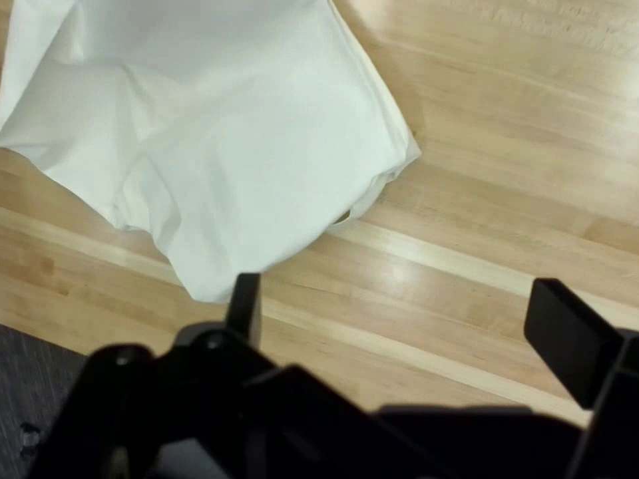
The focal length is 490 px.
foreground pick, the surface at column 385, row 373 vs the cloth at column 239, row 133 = cloth at column 239, row 133
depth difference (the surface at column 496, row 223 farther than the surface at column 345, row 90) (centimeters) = 7.9
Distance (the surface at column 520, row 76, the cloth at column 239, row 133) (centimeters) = 24.2
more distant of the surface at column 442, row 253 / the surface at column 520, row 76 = surface at column 442, row 253
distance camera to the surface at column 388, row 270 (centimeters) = 52.2
